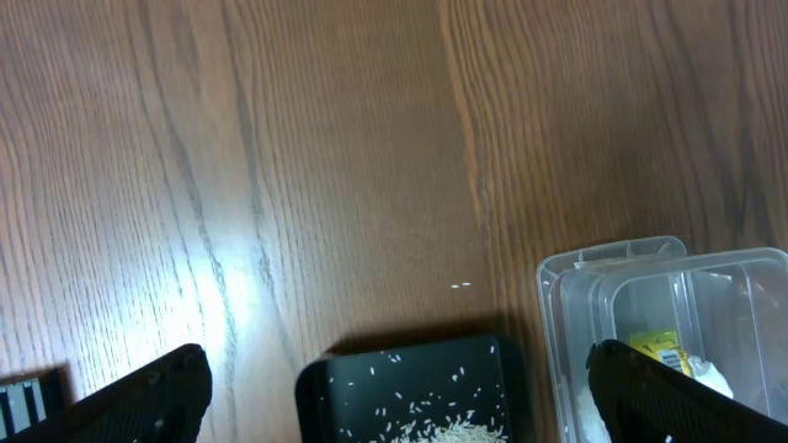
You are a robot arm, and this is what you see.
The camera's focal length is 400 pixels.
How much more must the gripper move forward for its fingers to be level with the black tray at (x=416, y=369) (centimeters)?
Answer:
19.4 cm more.
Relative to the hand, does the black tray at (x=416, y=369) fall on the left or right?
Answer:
Easy: right.
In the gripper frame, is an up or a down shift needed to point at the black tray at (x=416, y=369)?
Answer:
Shift down.
